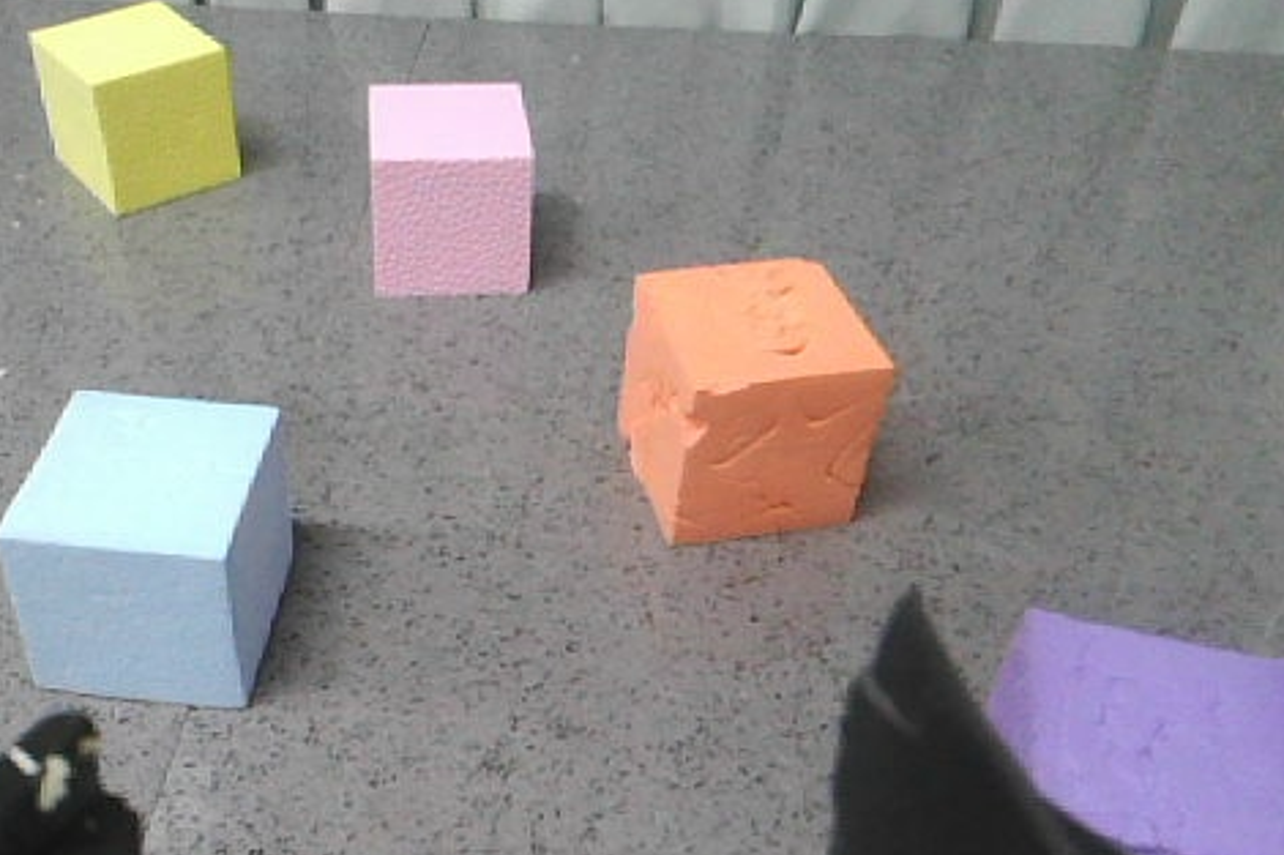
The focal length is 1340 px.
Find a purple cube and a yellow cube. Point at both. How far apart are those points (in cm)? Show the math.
Purple cube: pixel (1176, 747), depth ≈ 28.5 cm
Yellow cube: pixel (137, 86), depth ≈ 54.3 cm
Gap in the image plane ≈ 34.5 cm
Depth gap = 54.3 - 28.5 = 25.8 cm
Total distance = sqrt(gap in the image plane^2 + depth gap^2) = sqrt(34.5^2 + 25.8^2) = 43.1 cm
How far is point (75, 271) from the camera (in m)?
0.537
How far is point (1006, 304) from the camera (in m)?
0.517
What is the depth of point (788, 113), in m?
0.645
